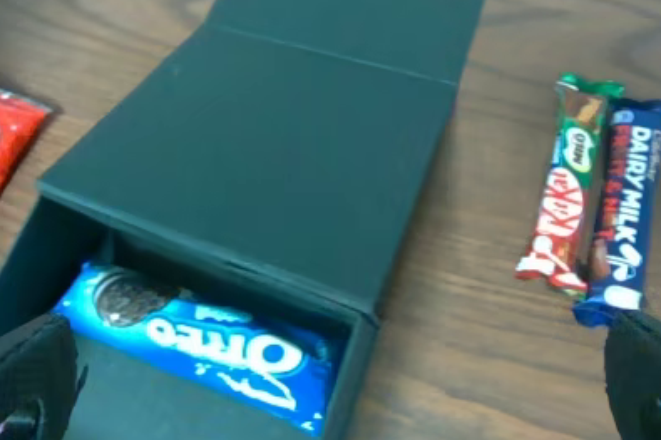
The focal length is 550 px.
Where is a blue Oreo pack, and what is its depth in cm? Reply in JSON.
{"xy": [198, 340], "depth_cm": 29.9}
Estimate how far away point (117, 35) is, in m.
0.433
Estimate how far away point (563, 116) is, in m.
0.338
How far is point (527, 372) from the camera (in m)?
0.306
